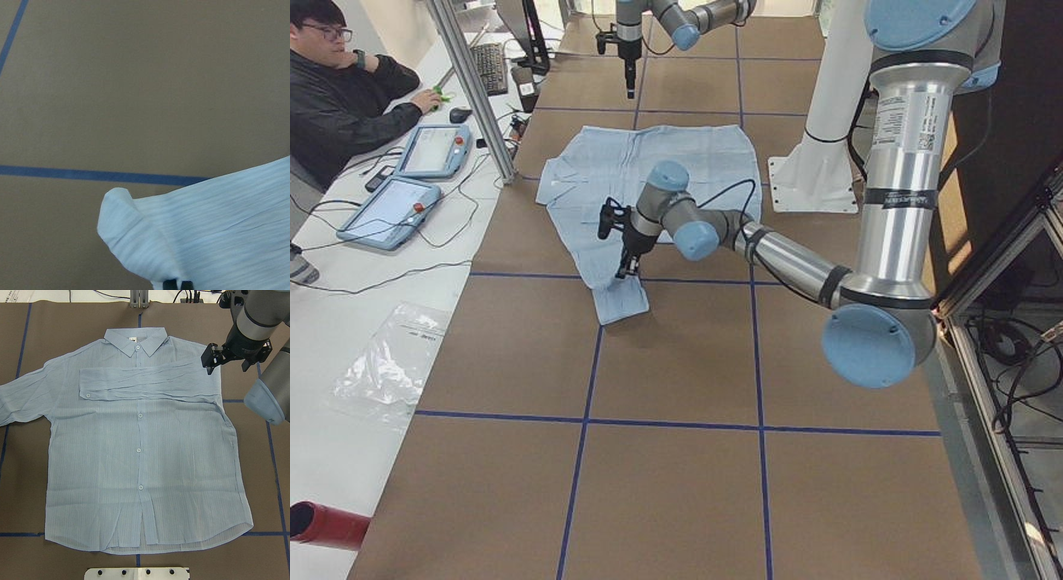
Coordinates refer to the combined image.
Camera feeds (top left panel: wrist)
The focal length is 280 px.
Where along the depth axis is the outstretched cuff at (x=128, y=223), counting from the camera? Give it in cm. about 19.0 cm
Please tell me the depth of the spot at pixel (x=192, y=172) as seen from the camera. Give it in cm. about 27.0 cm
Can you tell how far the spot at pixel (x=13, y=25) is from the camera? Give it in cm. about 37.9 cm
quick check: the spot at pixel (x=51, y=81) or the spot at pixel (x=156, y=234) closer to cam? the spot at pixel (x=156, y=234)
what is distance of the spot at pixel (x=33, y=160) to the camera
Give it in cm. about 29.7 cm
What's the depth to the spot at pixel (x=286, y=84)? Give it in cm. about 29.4 cm
Looking at this photo, what's the depth of the spot at pixel (x=272, y=32)? Give it in cm. about 32.3 cm
